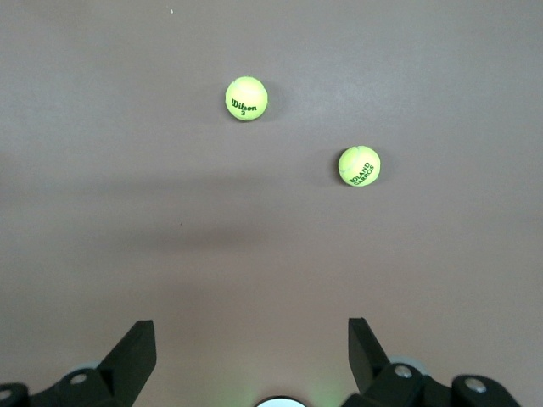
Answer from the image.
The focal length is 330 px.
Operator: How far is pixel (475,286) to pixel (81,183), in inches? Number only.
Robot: 30.5
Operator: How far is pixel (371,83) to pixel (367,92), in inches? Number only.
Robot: 0.6
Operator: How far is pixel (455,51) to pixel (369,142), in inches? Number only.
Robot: 7.9
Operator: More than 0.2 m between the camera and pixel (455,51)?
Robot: Yes.
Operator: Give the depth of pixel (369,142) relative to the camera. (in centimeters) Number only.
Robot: 57.6
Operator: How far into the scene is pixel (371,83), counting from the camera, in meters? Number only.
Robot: 0.554
